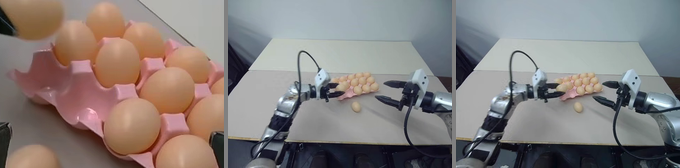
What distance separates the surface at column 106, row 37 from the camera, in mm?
311 millimeters from the camera.
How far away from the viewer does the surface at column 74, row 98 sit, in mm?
Somewhere near 268 millimeters.
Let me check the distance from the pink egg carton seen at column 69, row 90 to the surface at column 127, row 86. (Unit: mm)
It comes to 47 millimeters.
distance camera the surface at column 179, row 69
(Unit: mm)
Roughly 265 millimeters.
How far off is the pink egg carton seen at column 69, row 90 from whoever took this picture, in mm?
It's about 268 millimeters away.
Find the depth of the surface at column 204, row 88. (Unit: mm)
That's 278 millimeters.
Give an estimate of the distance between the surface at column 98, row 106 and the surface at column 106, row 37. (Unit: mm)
Straight line: 78 millimeters.
